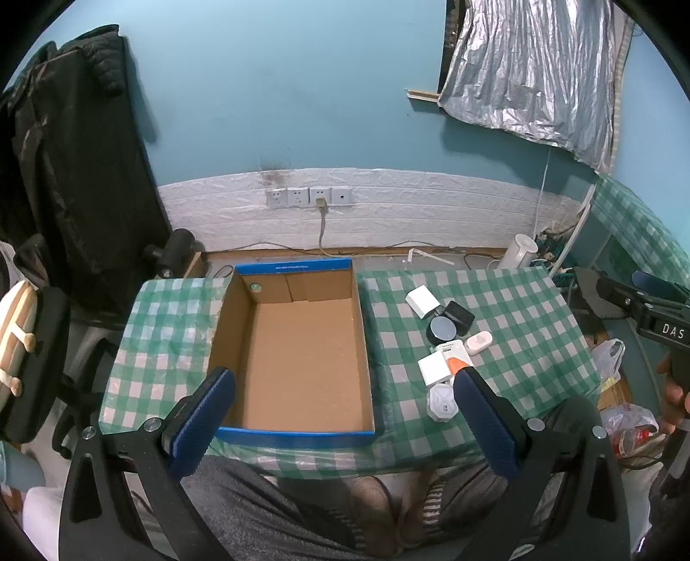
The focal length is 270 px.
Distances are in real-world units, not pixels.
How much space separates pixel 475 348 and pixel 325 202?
78.9 centimetres

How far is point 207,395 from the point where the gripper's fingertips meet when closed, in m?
0.07

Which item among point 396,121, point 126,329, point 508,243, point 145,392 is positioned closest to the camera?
point 145,392

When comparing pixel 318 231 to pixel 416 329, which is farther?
pixel 318 231

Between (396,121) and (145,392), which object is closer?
(145,392)

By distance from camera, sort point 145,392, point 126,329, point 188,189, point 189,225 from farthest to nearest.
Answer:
1. point 189,225
2. point 188,189
3. point 126,329
4. point 145,392

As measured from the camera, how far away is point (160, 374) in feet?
1.40

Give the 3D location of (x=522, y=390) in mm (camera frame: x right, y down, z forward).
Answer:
(358, 201, 408)

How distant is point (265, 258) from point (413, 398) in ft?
3.18

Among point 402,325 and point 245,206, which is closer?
point 402,325

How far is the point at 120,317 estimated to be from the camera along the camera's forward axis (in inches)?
30.52

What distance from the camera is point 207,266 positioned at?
3.754ft

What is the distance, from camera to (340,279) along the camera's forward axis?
0.52 metres

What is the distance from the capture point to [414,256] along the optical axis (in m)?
1.22

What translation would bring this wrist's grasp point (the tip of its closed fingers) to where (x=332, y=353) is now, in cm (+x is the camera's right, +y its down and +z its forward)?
(-1.8, 8.2, 34.6)

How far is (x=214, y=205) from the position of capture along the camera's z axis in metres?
0.98

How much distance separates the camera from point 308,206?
40.45 inches

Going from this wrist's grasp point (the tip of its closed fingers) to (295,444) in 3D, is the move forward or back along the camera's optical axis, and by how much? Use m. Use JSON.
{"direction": "forward", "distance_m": 0.185}

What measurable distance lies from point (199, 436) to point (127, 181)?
3.433 feet

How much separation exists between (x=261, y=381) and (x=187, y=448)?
395 millimetres

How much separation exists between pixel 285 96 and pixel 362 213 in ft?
1.85

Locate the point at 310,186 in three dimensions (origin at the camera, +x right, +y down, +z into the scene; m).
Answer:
(-0.120, -0.391, 0.957)

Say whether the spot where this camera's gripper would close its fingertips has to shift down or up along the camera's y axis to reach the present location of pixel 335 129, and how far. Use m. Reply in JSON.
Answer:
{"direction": "up", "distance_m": 0.580}

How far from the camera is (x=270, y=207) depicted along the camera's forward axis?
3.335ft

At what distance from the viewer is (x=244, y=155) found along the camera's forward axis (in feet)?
2.74

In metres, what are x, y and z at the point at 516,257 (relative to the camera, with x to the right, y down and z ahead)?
(0.721, -0.132, 0.922)

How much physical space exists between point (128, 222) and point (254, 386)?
80.9 cm
